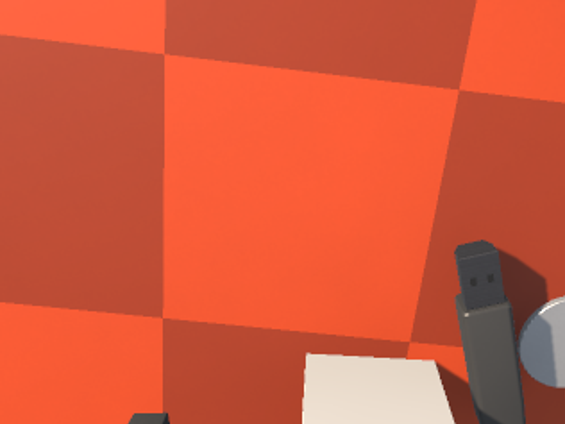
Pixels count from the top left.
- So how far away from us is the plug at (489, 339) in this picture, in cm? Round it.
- ~12cm
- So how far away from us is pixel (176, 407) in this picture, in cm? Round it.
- ~14cm
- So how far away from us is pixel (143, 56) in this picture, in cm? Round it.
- ~12cm
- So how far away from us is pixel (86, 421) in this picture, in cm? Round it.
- ~14cm
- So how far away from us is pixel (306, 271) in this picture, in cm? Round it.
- ~13cm
